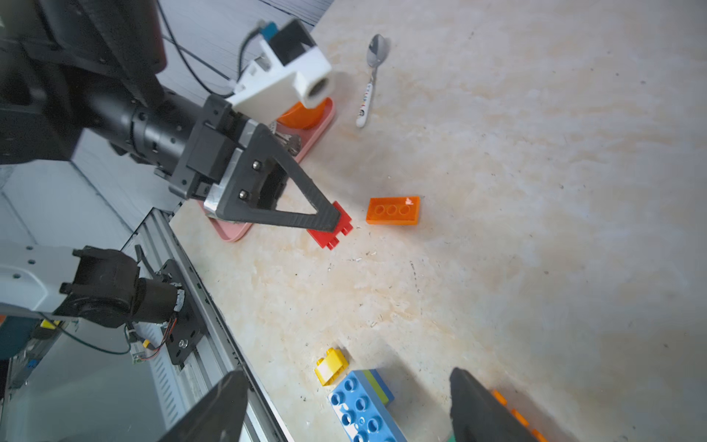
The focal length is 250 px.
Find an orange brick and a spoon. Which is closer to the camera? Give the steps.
Orange brick: at (393, 210), depth ≈ 30.3 cm
Spoon: at (372, 76), depth ≈ 41.9 cm
Depths: 30.3 < 41.9
Answer: orange brick
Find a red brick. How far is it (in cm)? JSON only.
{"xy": [341, 227], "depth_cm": 18.8}
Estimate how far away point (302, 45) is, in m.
0.180
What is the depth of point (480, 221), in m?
0.261
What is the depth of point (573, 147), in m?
0.247
